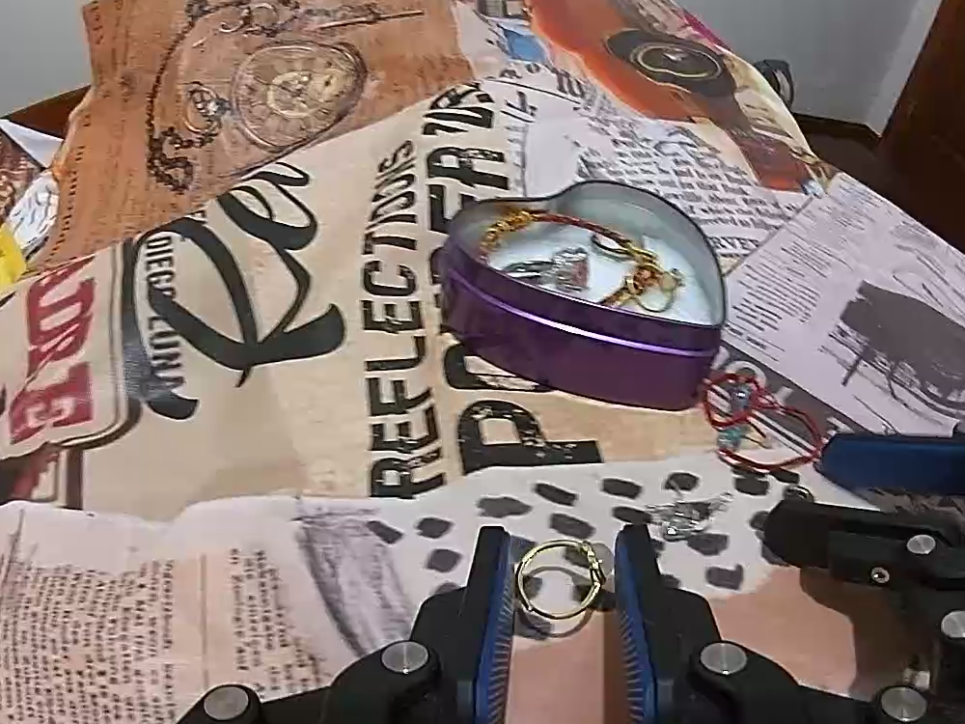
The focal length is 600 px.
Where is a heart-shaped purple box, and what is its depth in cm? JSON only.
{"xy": [567, 343], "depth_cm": 18.4}
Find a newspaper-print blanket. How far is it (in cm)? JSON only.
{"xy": [214, 447], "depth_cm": 17.2}
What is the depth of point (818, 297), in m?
0.260
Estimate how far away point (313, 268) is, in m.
0.238
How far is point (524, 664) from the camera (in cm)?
12.3
